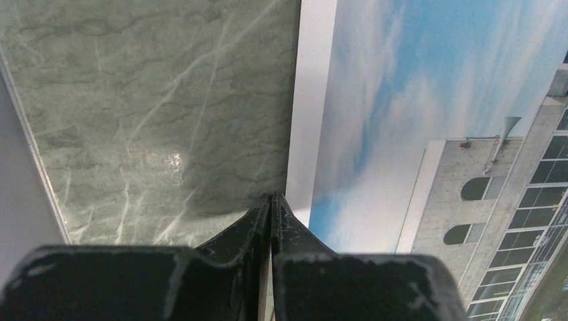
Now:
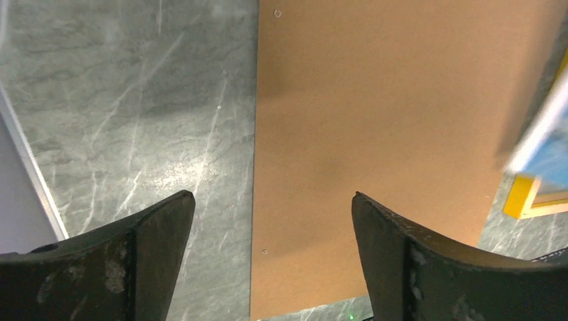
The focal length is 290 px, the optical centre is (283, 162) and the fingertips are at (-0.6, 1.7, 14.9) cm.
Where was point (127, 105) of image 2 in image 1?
[190, 88]
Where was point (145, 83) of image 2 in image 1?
[222, 56]
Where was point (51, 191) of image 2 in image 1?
[62, 207]
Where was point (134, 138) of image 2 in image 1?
[194, 141]
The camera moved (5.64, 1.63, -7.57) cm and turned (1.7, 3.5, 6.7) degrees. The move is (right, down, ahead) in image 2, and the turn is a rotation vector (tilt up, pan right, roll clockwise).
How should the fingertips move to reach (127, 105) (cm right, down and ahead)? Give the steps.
Same point in image 1: (190, 88)
Lens distortion: small
With the camera's turn undone = (190, 88) rotated by (-1.7, -3.5, -6.7) degrees = (163, 108)
Parallax in x = 163 - 127 = 36 px
Pixels from centre = 163 - 283 = -120 px
Depth = (focal length × move right - pixels from centre × move ahead) / parallax = (290 × 5.64 - (-120) × (-7.57)) / 36 = (1635.6 - 908.4) / 36 = 727.2 / 36 = 20.2 cm
Right of the camera = (x - centre x) × depth / focal length = (127 - 283) × 20.2 / 290 = -10.9 cm
Down from the camera = (y - centre y) × depth / focal length = (105 - 162) × 20.2 / 290 = -4.0 cm
Offset = (right, down, depth) - fingertips = (-10.9, -4.0, 20.2) - (-0.6, 1.7, 14.9) = (-10.3, -5.7, 5.3) cm
Between the fingers? no
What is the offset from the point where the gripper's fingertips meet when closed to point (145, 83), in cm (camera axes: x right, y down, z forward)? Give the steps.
Same point in image 1: (222, 56)
Lens distortion: small
With the camera's turn undone = (222, 56) rotated by (-1.7, -3.5, -6.7) degrees = (192, 73)
Parallax in x = 192 - 145 = 47 px
Pixels from centre = 192 - 283 = -91 px
Depth = (focal length × move right - pixels from centre × move ahead) / parallax = (290 × 5.64 - (-91) × (-7.57)) / 47 = (1635.6 - 688.87) / 47 = 946.73 / 47 = 20.1 cm
Right of the camera = (x - centre x) × depth / focal length = (145 - 283) × 20.1 / 290 = -9.6 cm
Down from the camera = (y - centre y) × depth / focal length = (83 - 162) × 20.1 / 290 = -5.5 cm
Offset = (right, down, depth) - fingertips = (-9.6, -5.5, 20.1) - (-0.6, 1.7, 14.9) = (-9.0, -7.2, 5.2) cm
Between the fingers? no
